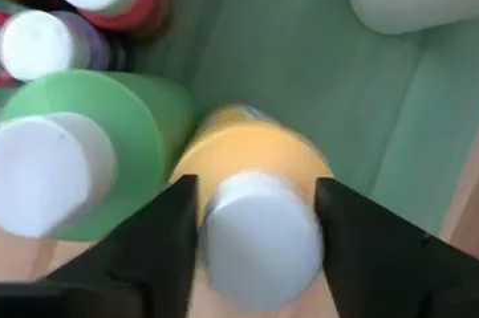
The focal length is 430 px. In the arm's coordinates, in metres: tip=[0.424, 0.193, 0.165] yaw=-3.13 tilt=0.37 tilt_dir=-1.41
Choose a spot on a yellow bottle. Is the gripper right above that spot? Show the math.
Yellow bottle: at (259, 166)
Where the gripper would land: (259, 204)
Error right in the image ≈ 0.000 m
Error up in the image ≈ 0.009 m
Image right, in the arm's axes = (cos(yaw), sin(yaw)) = (cos(-3.13), sin(-3.13)) = (-1.000, -0.012)
Image up, in the arm's axes = (-sin(yaw), cos(yaw)) = (0.012, -1.000)
Move = error right * image right + error up * image up = 0.000 * (-1.000, -0.012) + 0.009 * (0.012, -1.000) = (0.000, -0.009) m
Goal = tip + move = (0.424, 0.193) + (0.000, -0.009) = (0.424, 0.184) m
Length of the move = sqrt(0.000^2 + (-0.009)^2) = 0.009 m
Lined up (within 0.02 m)? 0.009 < 0.02, so yes
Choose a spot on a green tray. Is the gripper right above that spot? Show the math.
Green tray: at (267, 47)
Where the gripper would land: (259, 204)
Error right in the image ≈ 0.009 m
Error up in the image ≈ 0.069 m
Image right, in the arm's axes = (cos(yaw), sin(yaw)) = (cos(-3.13), sin(-3.13)) = (-1.000, -0.012)
Image up, in the arm's axes = (-sin(yaw), cos(yaw)) = (0.012, -1.000)
Move = error right * image right + error up * image up = 0.009 * (-1.000, -0.012) + 0.069 * (0.012, -1.000) = (-0.008, -0.069) m
Goal = tip + move = (0.424, 0.193) + (-0.008, -0.069) = (0.416, 0.124) m
Length of the move = sqrt((-0.008)^2 + (-0.069)^2) = 0.069 m
Lined up (within 0.02 m)? 0.069 >= 0.02, so no
